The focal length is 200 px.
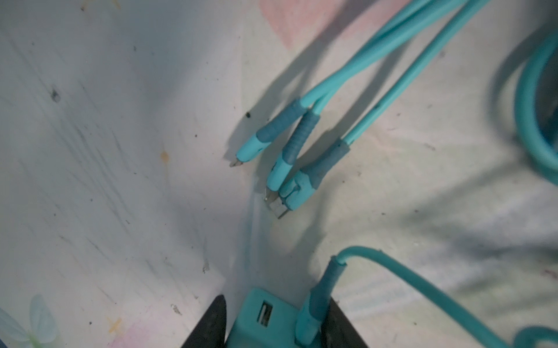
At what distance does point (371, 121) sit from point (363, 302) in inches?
2.96

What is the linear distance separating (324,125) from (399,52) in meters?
0.032

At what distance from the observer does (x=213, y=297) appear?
0.115 metres

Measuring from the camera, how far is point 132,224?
11.7cm

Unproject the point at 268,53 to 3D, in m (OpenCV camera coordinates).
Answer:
(-0.001, -0.050, 0.076)

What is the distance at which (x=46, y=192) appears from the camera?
0.426 ft

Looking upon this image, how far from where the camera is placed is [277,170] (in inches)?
3.19

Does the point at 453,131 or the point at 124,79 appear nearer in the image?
the point at 453,131

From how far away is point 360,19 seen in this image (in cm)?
6.6

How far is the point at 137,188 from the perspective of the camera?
10.9 centimetres

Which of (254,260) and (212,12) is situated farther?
(254,260)

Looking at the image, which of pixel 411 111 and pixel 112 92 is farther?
pixel 112 92

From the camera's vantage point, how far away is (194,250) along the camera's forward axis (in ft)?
0.361

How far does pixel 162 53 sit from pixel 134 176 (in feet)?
0.198

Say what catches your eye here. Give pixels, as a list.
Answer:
- teal charger plug (253, 327)
- teal cable (423, 289)

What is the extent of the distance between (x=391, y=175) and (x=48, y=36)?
0.174m

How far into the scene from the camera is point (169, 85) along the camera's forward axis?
0.089 metres

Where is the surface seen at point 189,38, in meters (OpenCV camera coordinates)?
(-0.034, -0.060, 0.082)
